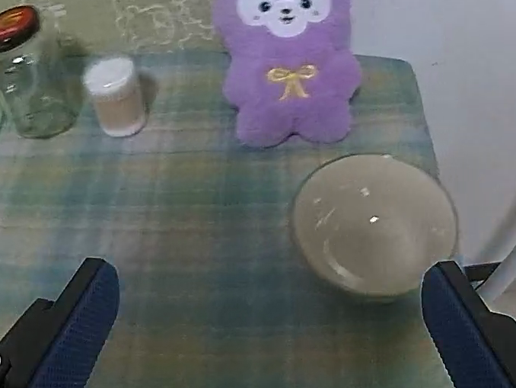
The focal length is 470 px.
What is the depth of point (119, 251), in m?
0.397
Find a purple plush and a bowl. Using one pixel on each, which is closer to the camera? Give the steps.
Purple plush: pixel (282, 11), depth ≈ 42.9 cm
Bowl: pixel (371, 220), depth ≈ 37.8 cm
Compare the depths: 37.8 < 42.9
Closer to the camera: bowl
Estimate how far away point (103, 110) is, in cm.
46.8
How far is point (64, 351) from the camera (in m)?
0.081
